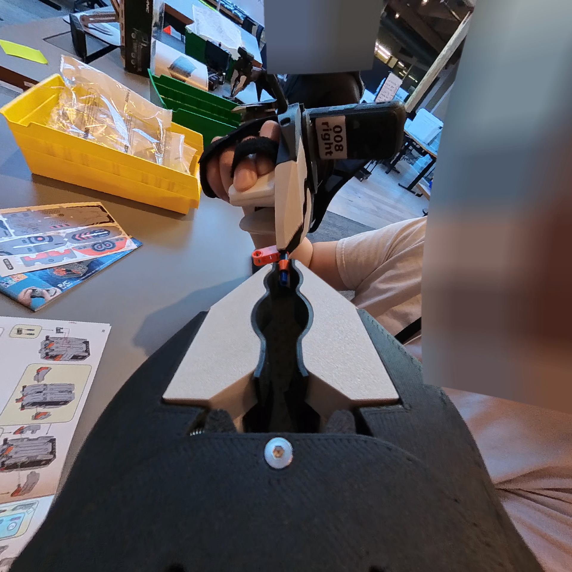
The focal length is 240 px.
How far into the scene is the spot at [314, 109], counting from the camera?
239 mm
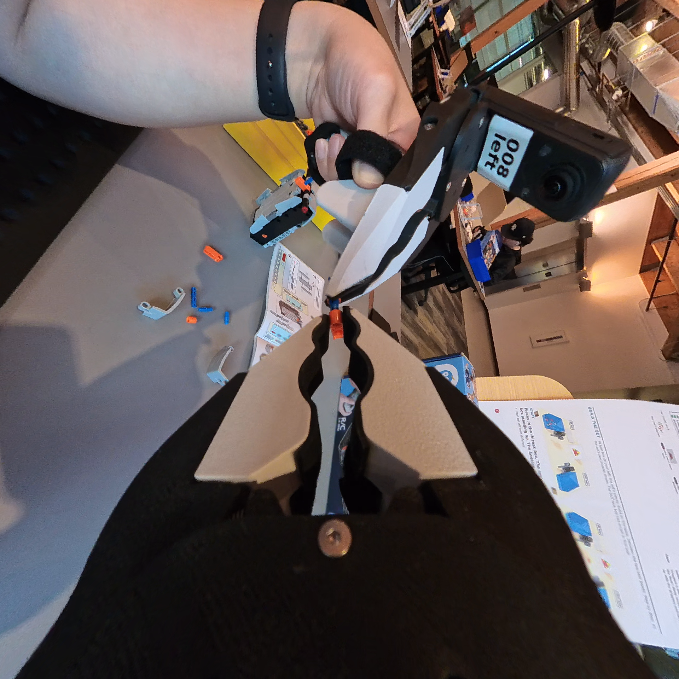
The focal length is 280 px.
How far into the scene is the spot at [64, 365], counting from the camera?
234 mm
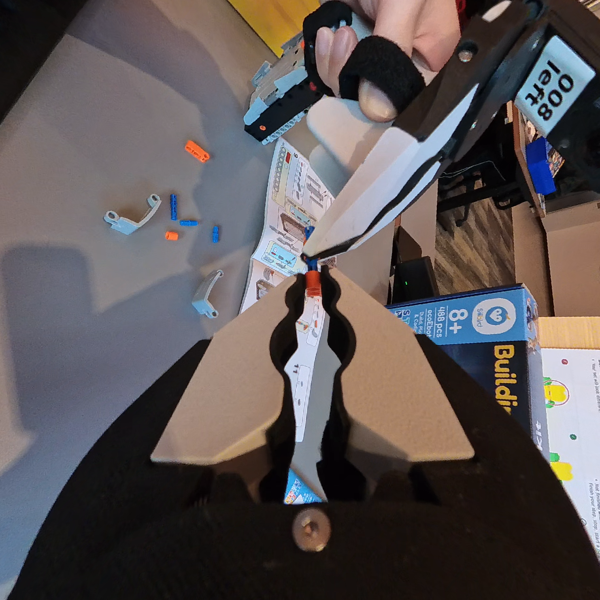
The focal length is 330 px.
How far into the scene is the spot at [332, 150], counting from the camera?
152 mm
